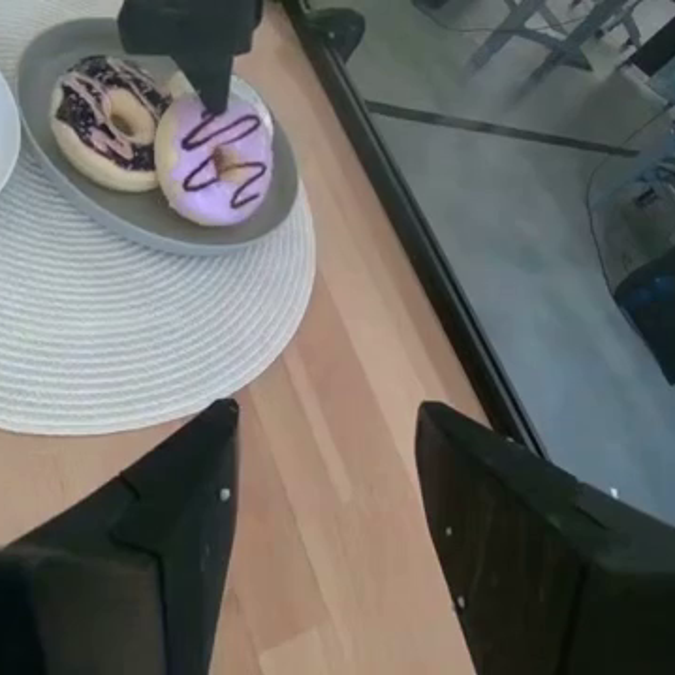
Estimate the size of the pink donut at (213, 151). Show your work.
Physical size ≈ 6.5 cm
Edge pixels: (213, 117), (213, 224)
Size in pixels = 224 - 117 = 107 px
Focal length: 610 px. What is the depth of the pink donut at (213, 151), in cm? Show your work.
Depth = focal length * physical size / size in pixels = 610 * 6.5 / 107 = 37.1 cm
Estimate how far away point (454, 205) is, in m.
2.311
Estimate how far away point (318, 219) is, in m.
0.471
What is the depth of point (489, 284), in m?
2.167
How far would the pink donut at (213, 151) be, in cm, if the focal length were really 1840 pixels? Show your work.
Depth = focal length * physical size / size in pixels = 1840 * 6.5 / 107 = 111.8 cm
